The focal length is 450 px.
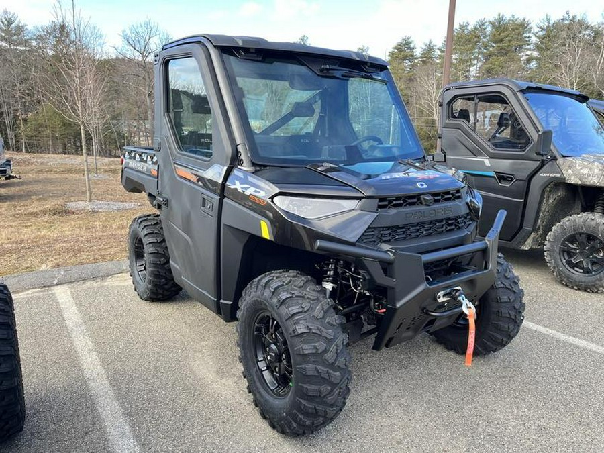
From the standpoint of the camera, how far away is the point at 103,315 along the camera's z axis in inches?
165

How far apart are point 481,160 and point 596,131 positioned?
1.55 meters

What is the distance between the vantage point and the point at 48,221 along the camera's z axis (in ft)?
29.0

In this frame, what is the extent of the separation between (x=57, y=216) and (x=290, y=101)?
832 centimetres

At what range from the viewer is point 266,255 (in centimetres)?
301

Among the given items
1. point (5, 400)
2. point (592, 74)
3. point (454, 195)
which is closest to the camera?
point (5, 400)

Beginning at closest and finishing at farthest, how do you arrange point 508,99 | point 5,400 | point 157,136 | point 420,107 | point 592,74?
point 5,400 → point 157,136 → point 508,99 → point 592,74 → point 420,107

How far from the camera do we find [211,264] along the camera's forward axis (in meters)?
2.95

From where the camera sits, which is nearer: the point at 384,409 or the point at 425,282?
the point at 425,282

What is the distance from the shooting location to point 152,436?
101 inches

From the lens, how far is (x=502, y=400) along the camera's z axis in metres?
2.91

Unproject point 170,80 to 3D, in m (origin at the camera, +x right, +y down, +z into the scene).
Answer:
(-1.03, -1.15, 3.54)

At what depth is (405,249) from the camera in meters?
2.46

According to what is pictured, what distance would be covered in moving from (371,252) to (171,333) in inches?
89.5

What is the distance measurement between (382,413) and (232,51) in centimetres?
247

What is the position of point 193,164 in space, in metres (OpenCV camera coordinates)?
(-0.76, -0.44, 3.16)

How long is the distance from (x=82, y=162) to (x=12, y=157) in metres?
3.47

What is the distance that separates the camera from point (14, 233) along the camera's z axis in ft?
24.1

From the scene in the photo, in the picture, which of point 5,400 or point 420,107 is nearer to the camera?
point 5,400

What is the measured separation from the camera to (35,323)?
4.02m

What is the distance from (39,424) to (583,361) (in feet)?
12.4

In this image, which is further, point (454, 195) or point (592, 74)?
point (592, 74)

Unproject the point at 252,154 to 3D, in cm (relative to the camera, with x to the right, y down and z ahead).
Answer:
(-30, -44, 272)
